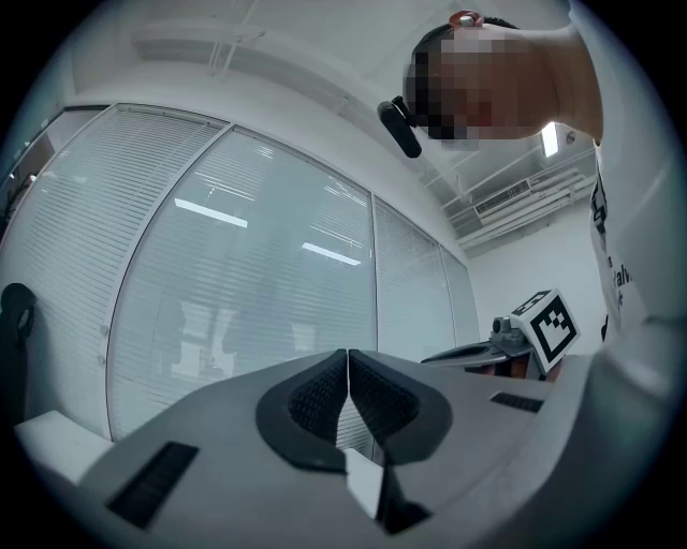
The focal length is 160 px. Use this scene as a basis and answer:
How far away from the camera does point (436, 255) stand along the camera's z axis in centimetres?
152.7

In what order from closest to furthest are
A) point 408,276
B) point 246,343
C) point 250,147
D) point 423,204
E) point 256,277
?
1. point 246,343
2. point 256,277
3. point 250,147
4. point 408,276
5. point 423,204

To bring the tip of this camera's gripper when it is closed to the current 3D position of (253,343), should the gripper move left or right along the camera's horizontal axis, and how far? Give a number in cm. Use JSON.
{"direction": "left", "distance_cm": 31.6}

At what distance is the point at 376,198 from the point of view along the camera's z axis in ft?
3.856

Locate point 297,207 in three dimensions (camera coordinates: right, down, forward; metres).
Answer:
(-0.232, -0.313, 0.743)

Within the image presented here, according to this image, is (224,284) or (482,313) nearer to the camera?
(224,284)

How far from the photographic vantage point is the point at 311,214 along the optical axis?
2.558 feet

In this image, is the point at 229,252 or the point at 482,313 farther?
the point at 482,313

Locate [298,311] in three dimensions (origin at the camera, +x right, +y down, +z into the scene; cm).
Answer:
(-18.0, 15.5, 60.4)

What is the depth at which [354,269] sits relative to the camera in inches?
32.75

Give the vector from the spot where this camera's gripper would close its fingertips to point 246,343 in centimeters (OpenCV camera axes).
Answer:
(-33.7, 18.7, 35.3)

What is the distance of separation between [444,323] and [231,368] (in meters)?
1.489

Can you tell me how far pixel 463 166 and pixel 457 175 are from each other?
145mm

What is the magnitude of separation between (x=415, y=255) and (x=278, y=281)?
3.545 ft

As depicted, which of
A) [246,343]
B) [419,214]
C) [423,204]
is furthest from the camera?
[423,204]

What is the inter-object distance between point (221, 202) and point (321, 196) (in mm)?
509

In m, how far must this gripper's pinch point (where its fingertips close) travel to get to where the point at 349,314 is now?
0.637

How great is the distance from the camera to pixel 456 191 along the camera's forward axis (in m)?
2.015

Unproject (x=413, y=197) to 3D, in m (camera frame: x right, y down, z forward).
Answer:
(0.778, -0.843, 1.677)

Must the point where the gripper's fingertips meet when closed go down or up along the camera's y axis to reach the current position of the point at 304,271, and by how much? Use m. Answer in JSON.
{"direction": "up", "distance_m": 0.052}

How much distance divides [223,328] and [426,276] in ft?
4.472

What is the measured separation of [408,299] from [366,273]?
1.242 ft

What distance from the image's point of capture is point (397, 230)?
3.967 ft

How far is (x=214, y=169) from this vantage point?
1.744 ft

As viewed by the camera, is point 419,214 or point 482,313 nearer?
point 419,214

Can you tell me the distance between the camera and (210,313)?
423 millimetres

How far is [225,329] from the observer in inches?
17.22
